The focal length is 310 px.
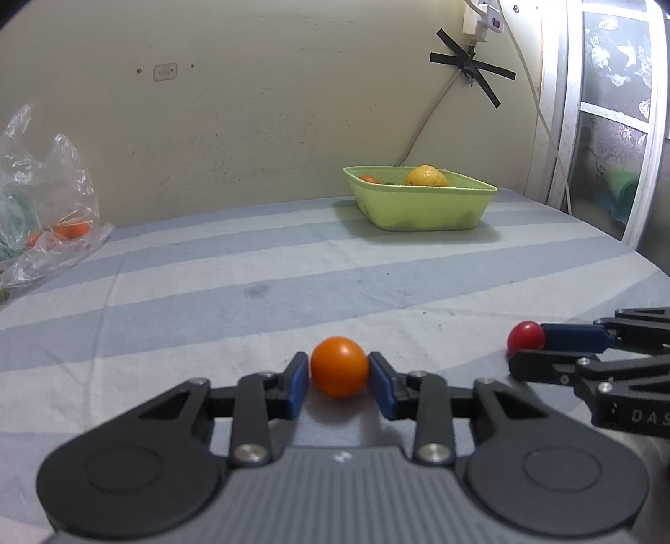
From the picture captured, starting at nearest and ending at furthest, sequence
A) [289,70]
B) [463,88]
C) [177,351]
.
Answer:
[177,351] → [289,70] → [463,88]

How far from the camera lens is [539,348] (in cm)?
17.1

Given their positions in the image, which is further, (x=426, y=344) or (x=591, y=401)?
(x=426, y=344)

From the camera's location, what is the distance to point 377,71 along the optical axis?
41.8 centimetres

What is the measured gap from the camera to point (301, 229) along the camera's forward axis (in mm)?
354

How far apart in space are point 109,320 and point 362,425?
21.0 centimetres

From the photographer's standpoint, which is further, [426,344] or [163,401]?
[426,344]

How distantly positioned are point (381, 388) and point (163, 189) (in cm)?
43.3

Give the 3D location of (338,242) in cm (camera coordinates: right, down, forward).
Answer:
(-0.3, -4.7, 32.2)

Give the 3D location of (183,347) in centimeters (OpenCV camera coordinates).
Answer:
(-10.3, 3.9, 18.3)

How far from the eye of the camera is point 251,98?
0.379m

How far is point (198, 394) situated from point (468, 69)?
2.114ft

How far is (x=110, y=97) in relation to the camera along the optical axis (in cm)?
28.6

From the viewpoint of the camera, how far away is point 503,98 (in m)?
0.519

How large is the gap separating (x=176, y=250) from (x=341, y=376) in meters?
0.257

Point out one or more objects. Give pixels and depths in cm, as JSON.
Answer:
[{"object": "small orange fruit", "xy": [339, 366], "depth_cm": 14.1}, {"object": "striped tablecloth", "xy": [251, 268], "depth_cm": 27.3}]

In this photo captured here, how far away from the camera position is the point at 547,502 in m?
0.038

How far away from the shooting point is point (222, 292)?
0.783 ft
